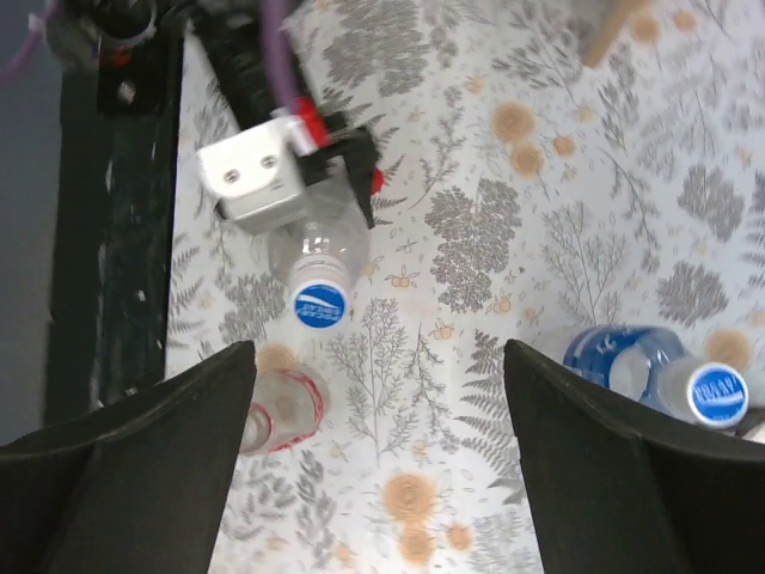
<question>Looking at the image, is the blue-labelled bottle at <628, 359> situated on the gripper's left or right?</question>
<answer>Right.</answer>
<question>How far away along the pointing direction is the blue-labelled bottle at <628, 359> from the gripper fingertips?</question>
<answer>5.8 centimeters.</answer>
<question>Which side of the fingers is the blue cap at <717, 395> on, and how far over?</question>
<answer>Right 15.8 centimeters.</answer>
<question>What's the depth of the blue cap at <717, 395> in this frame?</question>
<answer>21.7 centimeters.</answer>
